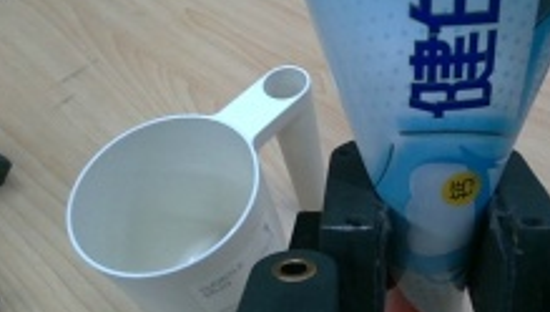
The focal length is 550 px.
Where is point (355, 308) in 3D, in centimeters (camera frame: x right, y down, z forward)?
(1.2, 2.2, 7.8)

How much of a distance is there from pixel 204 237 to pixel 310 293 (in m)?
0.232

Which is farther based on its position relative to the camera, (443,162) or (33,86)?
(33,86)

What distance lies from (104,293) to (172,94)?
0.475 feet

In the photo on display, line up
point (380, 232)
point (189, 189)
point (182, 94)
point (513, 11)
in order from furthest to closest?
1. point (182, 94)
2. point (189, 189)
3. point (380, 232)
4. point (513, 11)

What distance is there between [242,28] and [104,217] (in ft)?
0.745

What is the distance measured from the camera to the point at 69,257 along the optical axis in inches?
13.22

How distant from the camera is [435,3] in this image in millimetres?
56

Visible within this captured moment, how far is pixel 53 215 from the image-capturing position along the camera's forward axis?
0.356m

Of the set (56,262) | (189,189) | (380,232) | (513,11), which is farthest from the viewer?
(56,262)

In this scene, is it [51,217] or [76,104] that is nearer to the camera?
[51,217]

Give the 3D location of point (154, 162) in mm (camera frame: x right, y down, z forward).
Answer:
(-52, 3, 257)

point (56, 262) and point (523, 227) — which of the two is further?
point (56, 262)

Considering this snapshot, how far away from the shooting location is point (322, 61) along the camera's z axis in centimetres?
38.9

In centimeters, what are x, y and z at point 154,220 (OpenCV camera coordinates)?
(-5.5, 3.0, 27.2)

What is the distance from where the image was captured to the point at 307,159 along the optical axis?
27.3cm

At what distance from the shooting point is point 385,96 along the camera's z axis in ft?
0.220

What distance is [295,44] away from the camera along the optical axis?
0.407 meters

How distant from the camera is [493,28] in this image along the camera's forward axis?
0.058 metres

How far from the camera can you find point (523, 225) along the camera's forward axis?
0.232 feet

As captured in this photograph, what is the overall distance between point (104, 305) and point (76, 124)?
14.1 cm

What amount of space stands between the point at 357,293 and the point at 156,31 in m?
0.401
